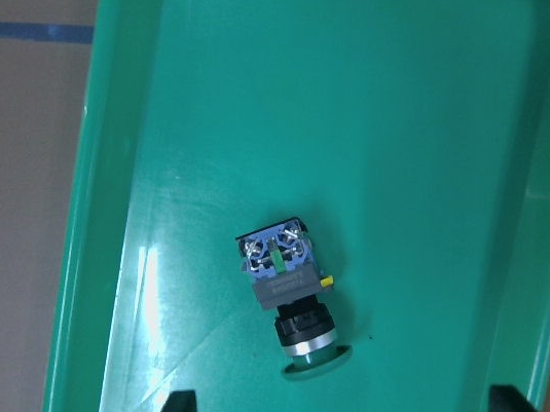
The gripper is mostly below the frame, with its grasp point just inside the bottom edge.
### To grab the green tray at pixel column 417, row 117, do I steer left or right?
Right

### How far does the hand need to go straight ahead to be even with the green tray?
Approx. 10.6 centimetres

### In the gripper's own frame, what's the up/down move from the current aim to the green tray?
Up: 10.4 centimetres

